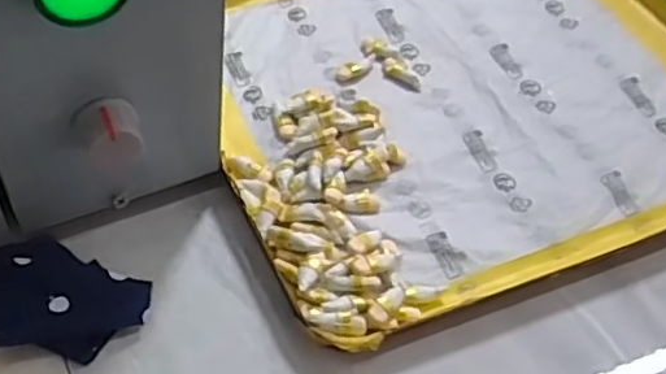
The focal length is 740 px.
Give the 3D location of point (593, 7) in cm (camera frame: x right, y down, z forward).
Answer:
(12.9, -9.2, 40.7)

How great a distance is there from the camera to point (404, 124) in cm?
35.5

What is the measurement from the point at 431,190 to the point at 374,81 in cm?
6.4

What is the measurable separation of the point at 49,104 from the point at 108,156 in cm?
2.6

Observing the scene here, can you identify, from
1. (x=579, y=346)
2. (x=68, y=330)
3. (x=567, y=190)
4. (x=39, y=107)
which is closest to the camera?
(x=39, y=107)

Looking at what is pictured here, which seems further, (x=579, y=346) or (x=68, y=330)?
(x=579, y=346)

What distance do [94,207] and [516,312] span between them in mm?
173

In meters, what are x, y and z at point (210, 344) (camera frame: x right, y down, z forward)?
(-0.047, 0.061, 0.283)

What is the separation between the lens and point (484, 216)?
331 millimetres

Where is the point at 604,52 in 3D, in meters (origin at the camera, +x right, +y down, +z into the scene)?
(0.129, -0.066, 0.391)

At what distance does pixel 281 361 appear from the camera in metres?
0.28

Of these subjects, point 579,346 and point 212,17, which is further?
point 579,346

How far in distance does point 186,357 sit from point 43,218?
0.08 m

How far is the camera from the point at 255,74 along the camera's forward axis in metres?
0.36

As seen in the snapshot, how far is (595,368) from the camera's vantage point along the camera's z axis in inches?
11.83

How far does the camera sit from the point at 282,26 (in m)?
0.38

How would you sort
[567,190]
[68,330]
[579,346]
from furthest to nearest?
[567,190]
[579,346]
[68,330]

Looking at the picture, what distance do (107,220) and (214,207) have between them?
0.05m

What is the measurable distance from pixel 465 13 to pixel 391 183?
11.6 centimetres

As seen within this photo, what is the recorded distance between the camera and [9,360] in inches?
10.55

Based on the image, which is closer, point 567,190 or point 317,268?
point 317,268

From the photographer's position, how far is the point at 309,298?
0.29 meters

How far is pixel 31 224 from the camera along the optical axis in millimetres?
275
